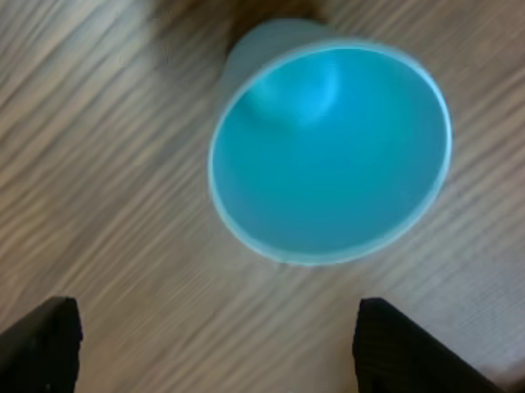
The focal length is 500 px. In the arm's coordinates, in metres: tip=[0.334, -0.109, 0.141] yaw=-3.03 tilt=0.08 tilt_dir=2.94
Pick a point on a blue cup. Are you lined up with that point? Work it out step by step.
Blue cup: at (329, 149)
Where the gripper would land: (187, 81)
Gap right in the picture ≈ 0.061 m
Gap up in the picture ≈ -0.022 m
Picture right, in the arm's axes = (cos(yaw), sin(yaw)) = (cos(-3.03), sin(-3.03)) = (-0.994, -0.111)
Picture up, in the arm's axes = (-sin(yaw), cos(yaw)) = (0.111, -0.994)
Move = gap right × picture right + gap up × picture up = 0.061 × (-0.994, -0.111) + (-0.022) × (0.111, -0.994) = (-0.063, 0.015) m
New position = tip + move = (0.334, -0.109) + (-0.063, 0.015) = (0.271, -0.094) m
Length of the move = √((-0.063)² + 0.015²) = 0.065 m
Lined up (within 0.02 m)? 0.065 ≥ 0.02, so no
